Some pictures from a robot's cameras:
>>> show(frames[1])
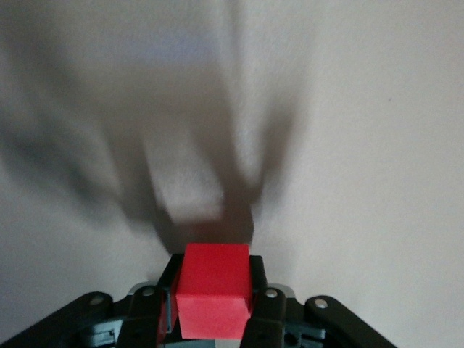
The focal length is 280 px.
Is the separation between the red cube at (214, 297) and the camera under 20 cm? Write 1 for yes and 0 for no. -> 1
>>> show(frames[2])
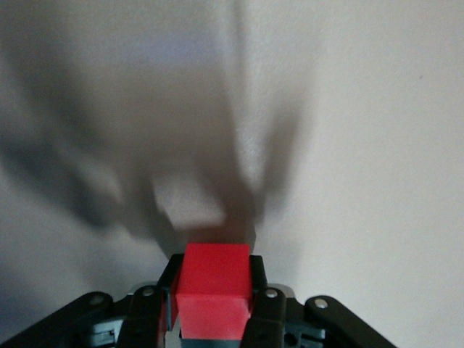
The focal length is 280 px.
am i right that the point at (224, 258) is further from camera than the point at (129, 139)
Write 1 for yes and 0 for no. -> 1
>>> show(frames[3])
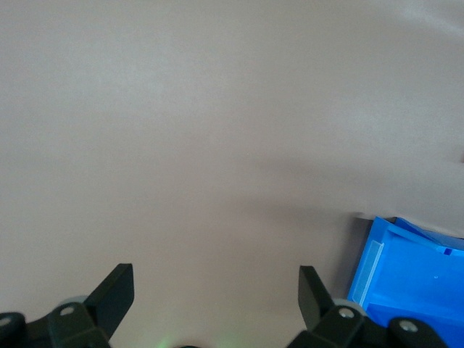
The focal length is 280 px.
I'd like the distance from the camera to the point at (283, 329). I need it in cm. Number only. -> 68.4
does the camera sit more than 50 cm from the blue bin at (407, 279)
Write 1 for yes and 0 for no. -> 1
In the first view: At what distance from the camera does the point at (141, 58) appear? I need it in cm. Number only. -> 10.6
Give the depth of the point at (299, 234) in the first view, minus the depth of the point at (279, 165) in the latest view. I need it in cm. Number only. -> -44.0
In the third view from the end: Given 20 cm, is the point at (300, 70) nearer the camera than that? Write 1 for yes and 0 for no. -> 1
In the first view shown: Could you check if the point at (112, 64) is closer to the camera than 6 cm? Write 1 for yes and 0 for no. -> 0
